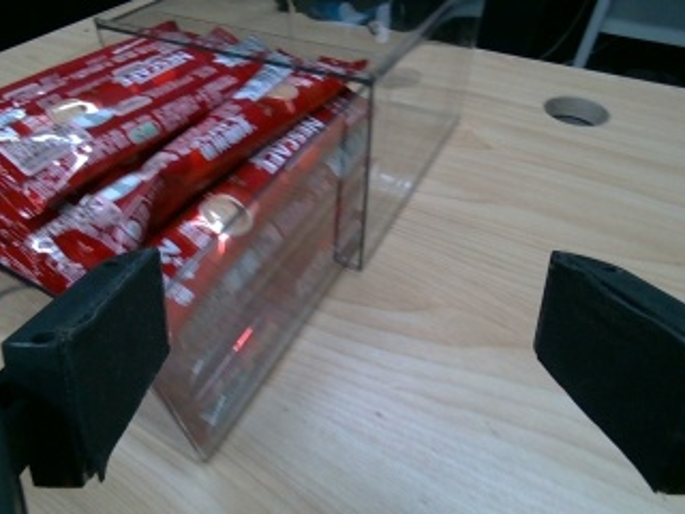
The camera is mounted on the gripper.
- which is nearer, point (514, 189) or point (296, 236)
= point (296, 236)
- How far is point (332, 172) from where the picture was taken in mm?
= 198
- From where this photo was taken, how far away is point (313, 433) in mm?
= 194
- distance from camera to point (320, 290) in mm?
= 233
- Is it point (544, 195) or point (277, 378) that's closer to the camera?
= point (277, 378)
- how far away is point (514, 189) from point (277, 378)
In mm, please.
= 205
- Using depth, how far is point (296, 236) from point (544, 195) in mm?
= 200
